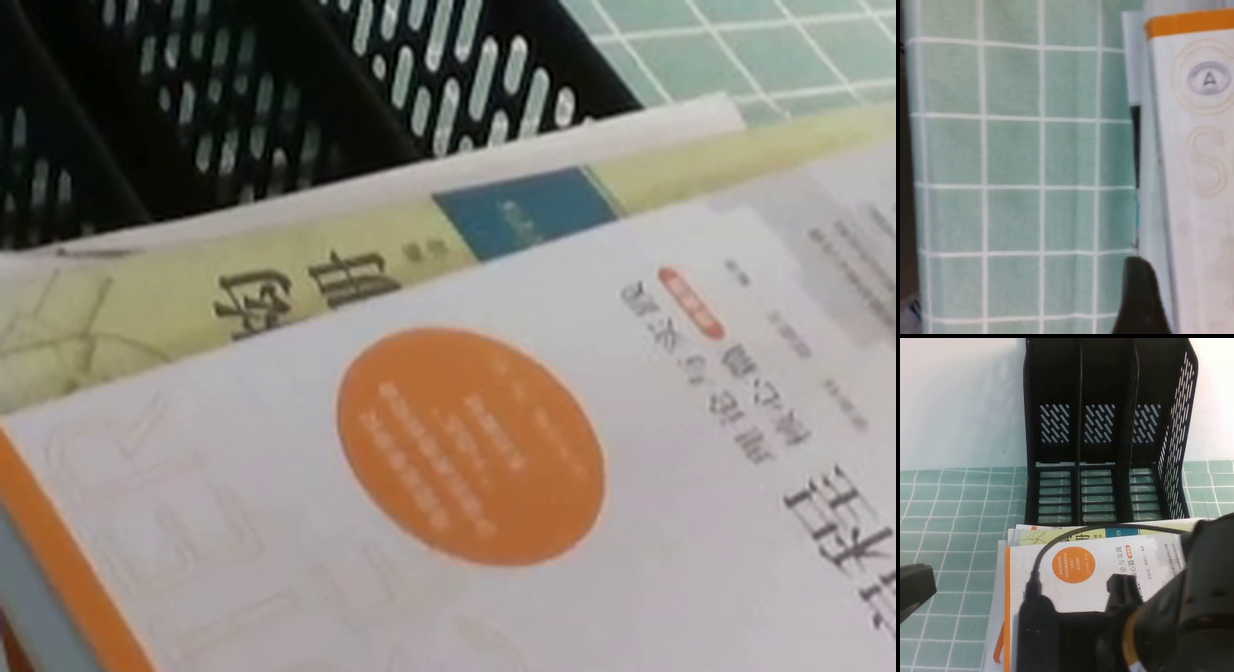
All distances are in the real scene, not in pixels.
The distance from the point at (148,550) to the point at (162,165) is 29.2 centimeters.
The point at (560,660) is at a depth of 33.6 centimeters.
The estimated depth of the point at (557,584) from the camera is 34.7 centimeters.
